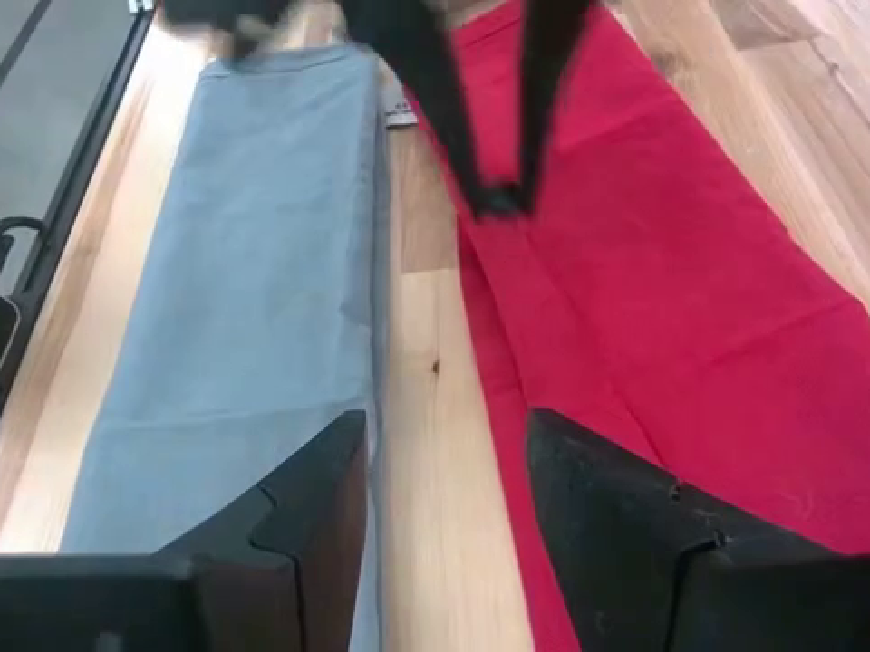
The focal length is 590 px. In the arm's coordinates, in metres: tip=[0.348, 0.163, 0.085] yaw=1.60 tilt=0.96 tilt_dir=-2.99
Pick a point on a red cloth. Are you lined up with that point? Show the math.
Red cloth: at (666, 325)
Where the gripper would land, going straight down: (481, 553)
Gap right in the picture ≈ 0.074 m
Gap up in the picture ≈ 0.076 m
Picture right, in the arm's axes = (cos(yaw), sin(yaw)) = (cos(1.60), sin(1.60)) = (-0.029, 1.000)
Picture up, in the arm's axes = (-sin(yaw), cos(yaw)) = (-1.000, -0.029)
Move = gap right · picture right + gap up · picture up = 0.074 · (-0.029, 1.000) + 0.076 · (-1.000, -0.029) = (-0.078, 0.072) m
Target = tip + move = (0.348, 0.163) + (-0.078, 0.072) = (0.270, 0.235) m
Length of the move = √((-0.078)² + 0.072²) = 0.106 m
Lined up (within 0.02 m)? 0.106 ≥ 0.02, so no
